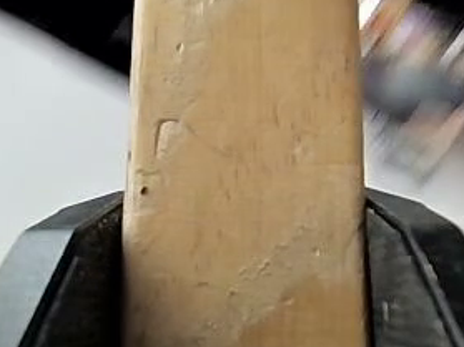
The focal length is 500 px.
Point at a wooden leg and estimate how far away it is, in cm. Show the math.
Location: (245, 136)
Opposite edges: (132, 136), (361, 136)
Apparent size = 361 - 132 = 229 px
Physical size ≈ 3.9 cm
Depth = focal length * physical size / apparent size = 500 * 3.9 / 229 = 8.5 cm
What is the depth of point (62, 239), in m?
0.07
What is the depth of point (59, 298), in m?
0.06
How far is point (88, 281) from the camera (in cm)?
7.2
